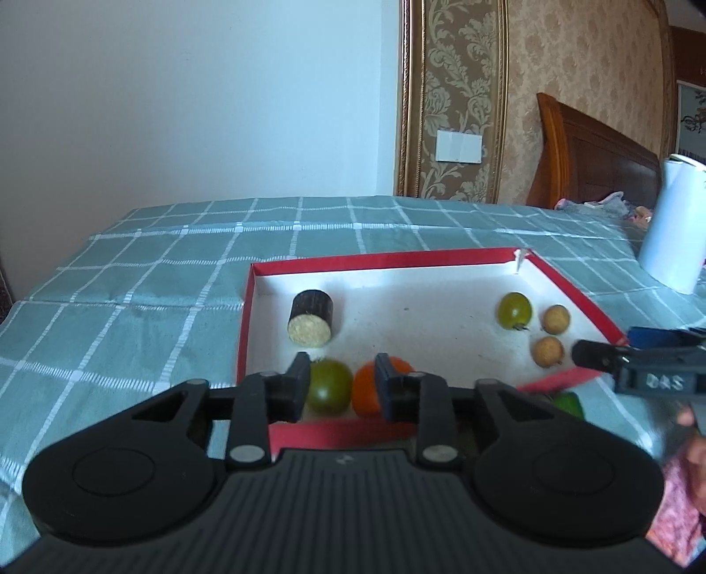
> Find the depth of the dark green tomato @ (329, 387).
7.2 inches
> is the red tray @ (397, 256) closer than 20 inches to the camera
Return a boolean.
true
> How far from the red tray @ (397, 256) is the dark green tomato @ (329, 387)?
7.3 inches
> Depth of the point at (401, 330) from the viewer?
10.8 inches
> please estimate depth for the point at (600, 153)
42.2 inches
